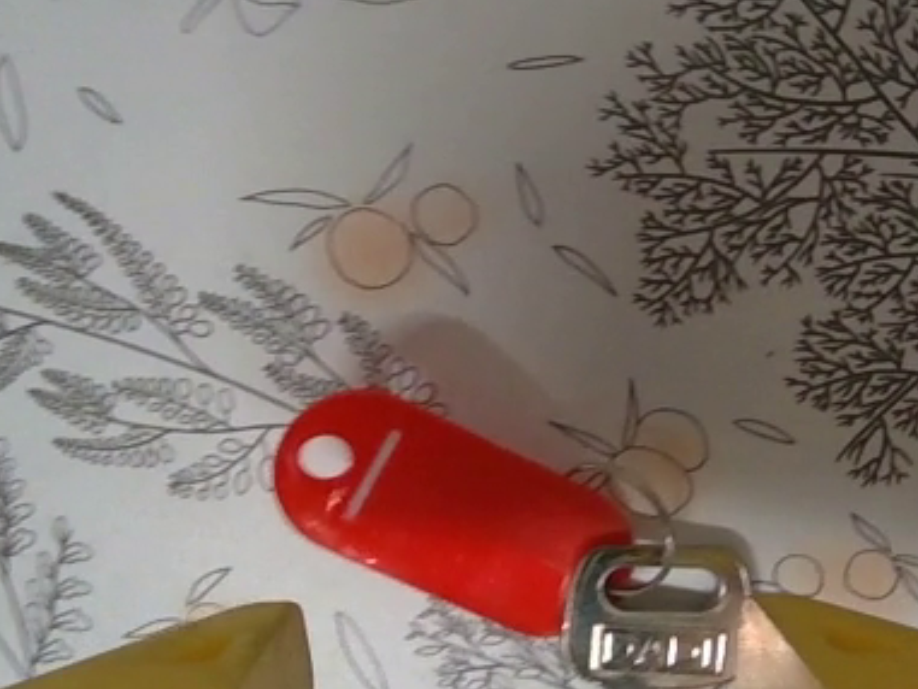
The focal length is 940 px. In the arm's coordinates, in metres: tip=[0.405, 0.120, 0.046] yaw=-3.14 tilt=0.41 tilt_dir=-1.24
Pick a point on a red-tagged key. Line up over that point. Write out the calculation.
Red-tagged key: pixel (386, 483)
Where the gripper would land: (550, 552)
Error right in the image ≈ -0.019 m
Error up in the image ≈ 0.010 m
Image right, in the arm's axes = (cos(yaw), sin(yaw)) = (cos(-3.14), sin(-3.14)) = (-1.000, -0.002)
Image up, in the arm's axes = (-sin(yaw), cos(yaw)) = (0.002, -1.000)
Move = error right × image right + error up × image up = -0.019 × (-1.000, -0.002) + 0.010 × (0.002, -1.000) = (0.019, -0.010) m
Goal = tip + move = (0.405, 0.120) + (0.019, -0.010) = (0.424, 0.110) m
Length of the move = √(0.019² + (-0.010)²) = 0.021 m
Lined up to begin with (within 0.02 m)? 0.021 ≥ 0.02, so no
